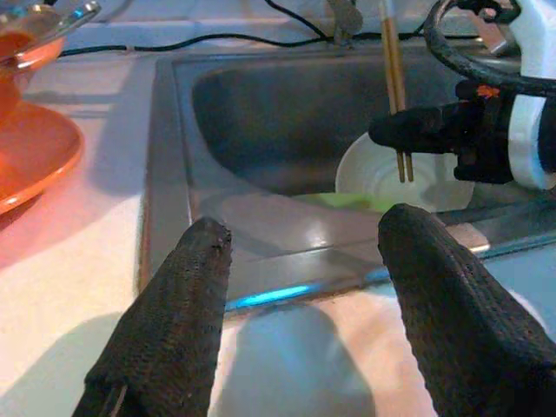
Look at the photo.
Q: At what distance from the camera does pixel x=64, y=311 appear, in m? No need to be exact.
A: Roughly 0.13 metres.
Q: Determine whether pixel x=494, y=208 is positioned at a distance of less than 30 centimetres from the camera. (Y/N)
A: Y
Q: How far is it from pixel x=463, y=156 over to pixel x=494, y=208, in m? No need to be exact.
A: It's about 0.05 metres.
